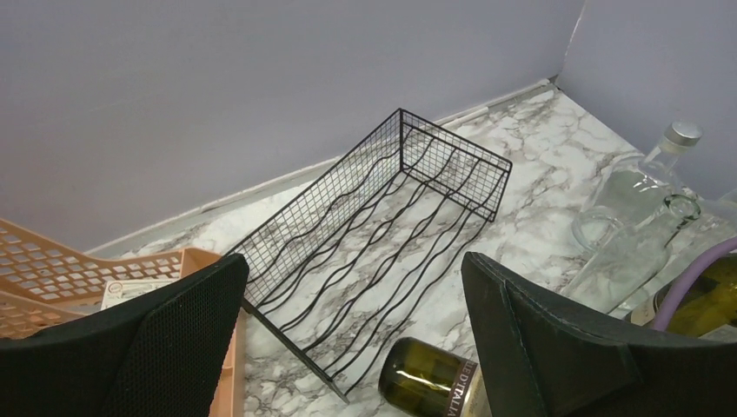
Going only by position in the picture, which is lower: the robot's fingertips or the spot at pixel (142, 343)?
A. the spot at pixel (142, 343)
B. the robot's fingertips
A.
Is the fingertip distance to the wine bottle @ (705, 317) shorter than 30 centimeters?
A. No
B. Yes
A.
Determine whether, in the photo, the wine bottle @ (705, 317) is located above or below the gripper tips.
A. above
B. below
B.
